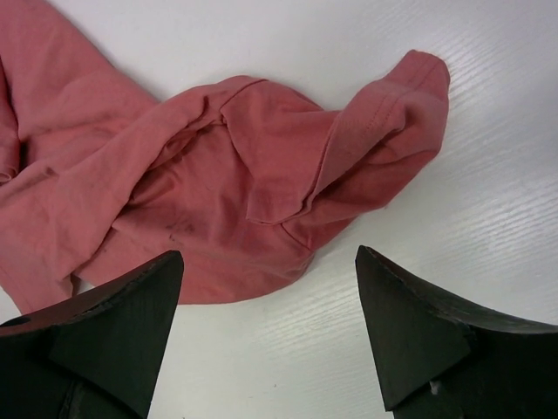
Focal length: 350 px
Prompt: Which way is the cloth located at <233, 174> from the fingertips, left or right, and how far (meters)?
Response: 0.029 left

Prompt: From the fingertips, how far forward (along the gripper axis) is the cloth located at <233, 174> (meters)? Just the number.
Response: 0.101

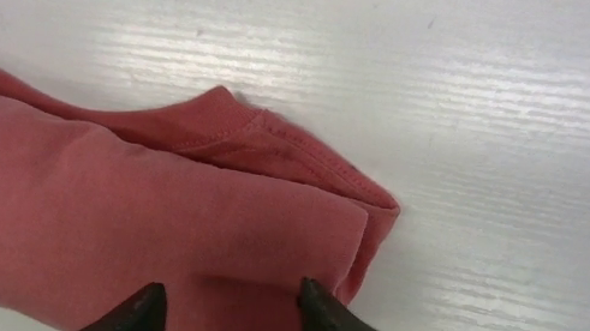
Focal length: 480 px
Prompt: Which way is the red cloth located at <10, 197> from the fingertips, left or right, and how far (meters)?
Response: 0.081 left

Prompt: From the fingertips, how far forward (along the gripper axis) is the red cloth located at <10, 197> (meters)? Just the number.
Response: 0.038

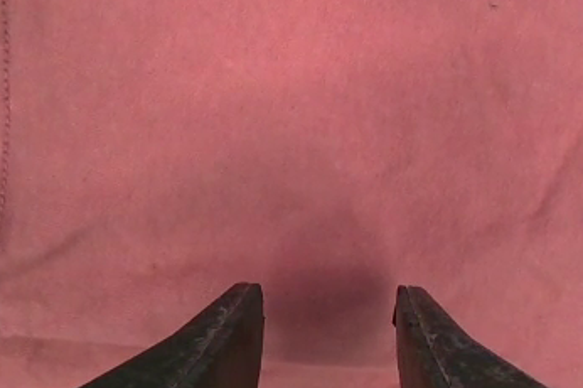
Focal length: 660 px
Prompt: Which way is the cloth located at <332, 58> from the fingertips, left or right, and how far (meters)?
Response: 0.001 right

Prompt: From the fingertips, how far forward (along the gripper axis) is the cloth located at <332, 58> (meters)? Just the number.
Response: 0.048

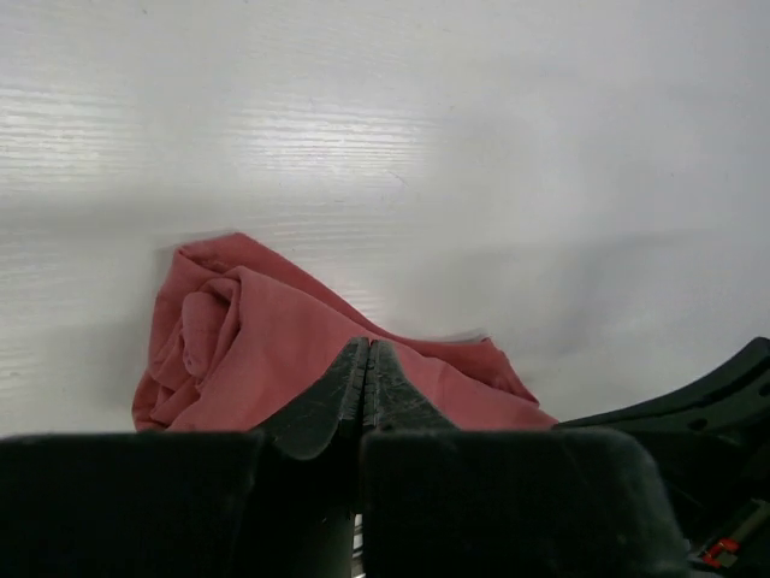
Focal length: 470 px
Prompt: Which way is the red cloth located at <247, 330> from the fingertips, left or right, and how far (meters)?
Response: 0.058 left

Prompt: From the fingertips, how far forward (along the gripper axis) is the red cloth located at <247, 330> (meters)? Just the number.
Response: 0.042

